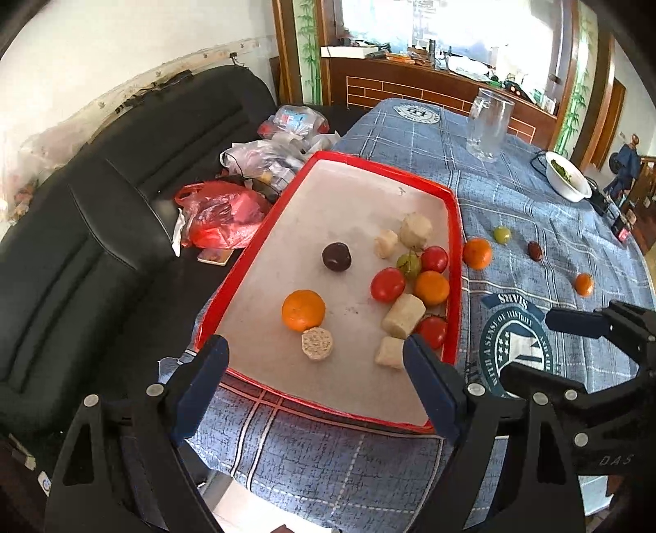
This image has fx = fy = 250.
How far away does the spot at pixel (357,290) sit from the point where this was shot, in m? approximately 0.240 m
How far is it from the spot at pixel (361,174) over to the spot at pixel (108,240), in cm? approximately 71.7 cm
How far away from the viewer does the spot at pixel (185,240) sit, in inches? approximately 27.8 in
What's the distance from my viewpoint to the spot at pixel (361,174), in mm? approximately 333 mm
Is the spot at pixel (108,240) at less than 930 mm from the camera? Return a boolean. true
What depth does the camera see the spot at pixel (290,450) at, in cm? approximately 15.4 cm
